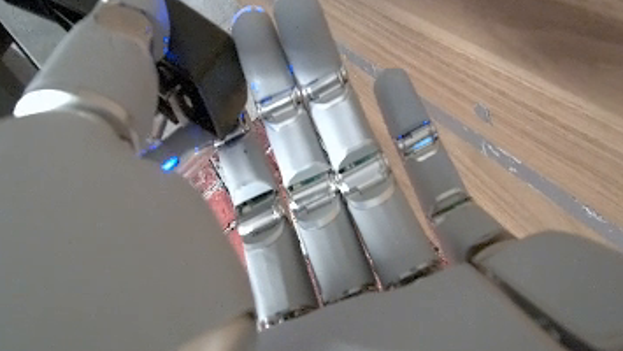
[INFO] the spot at (332, 265) camera range: 4 inches
[INFO] the spot at (488, 123) vs the spot at (594, 137) closest: the spot at (594, 137)
[INFO] the spot at (516, 6) / the spot at (488, 123) distance: 4 inches
[INFO] the spot at (562, 35) depth: 8 inches
[INFO] the spot at (516, 6) camera range: 8 inches
[INFO] viewer distance to the spot at (348, 169): 4 inches
[INFO] the spot at (283, 134) camera distance: 5 inches
